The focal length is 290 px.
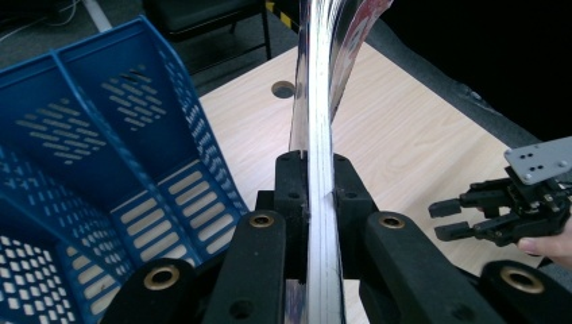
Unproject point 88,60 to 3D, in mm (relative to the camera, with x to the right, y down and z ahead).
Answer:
(-190, -98, 280)

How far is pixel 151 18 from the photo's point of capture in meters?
1.113

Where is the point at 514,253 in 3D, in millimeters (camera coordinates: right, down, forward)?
(357, 142, 453)

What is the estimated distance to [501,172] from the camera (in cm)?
52.4

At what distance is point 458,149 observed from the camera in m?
0.546

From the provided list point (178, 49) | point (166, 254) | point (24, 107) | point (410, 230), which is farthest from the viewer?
point (178, 49)

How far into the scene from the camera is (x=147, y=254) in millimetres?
432

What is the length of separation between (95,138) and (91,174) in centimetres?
6.5

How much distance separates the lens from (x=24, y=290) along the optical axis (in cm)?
31.7

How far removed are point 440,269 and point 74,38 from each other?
2.141 metres

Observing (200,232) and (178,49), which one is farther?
(178,49)

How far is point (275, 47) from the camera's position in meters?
1.645

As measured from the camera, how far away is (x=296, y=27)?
1.712m

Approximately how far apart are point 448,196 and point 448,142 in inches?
4.52

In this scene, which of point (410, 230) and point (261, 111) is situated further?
point (261, 111)

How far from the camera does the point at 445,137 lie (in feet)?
1.834

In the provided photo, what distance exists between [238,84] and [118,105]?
304 mm
